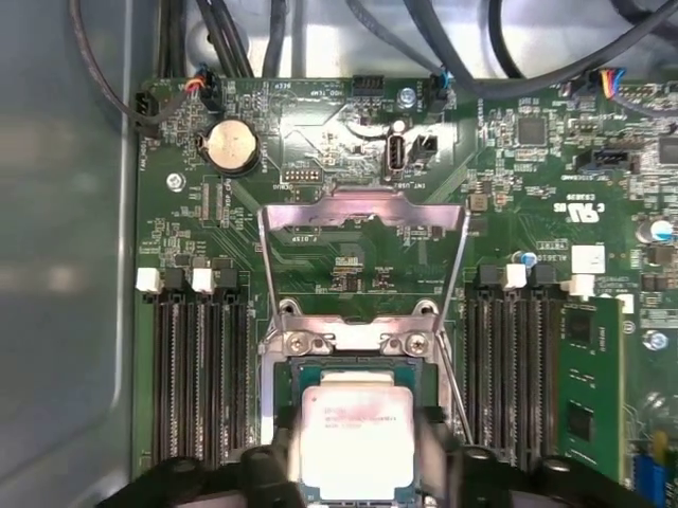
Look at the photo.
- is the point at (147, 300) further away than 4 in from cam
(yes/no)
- Yes
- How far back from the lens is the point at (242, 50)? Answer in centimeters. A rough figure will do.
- 19 cm
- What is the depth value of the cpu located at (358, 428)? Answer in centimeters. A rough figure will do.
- 16 cm
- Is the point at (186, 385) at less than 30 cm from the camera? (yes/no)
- Yes
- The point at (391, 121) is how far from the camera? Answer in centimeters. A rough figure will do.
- 17 cm
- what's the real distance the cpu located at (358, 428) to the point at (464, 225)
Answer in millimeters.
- 89 mm
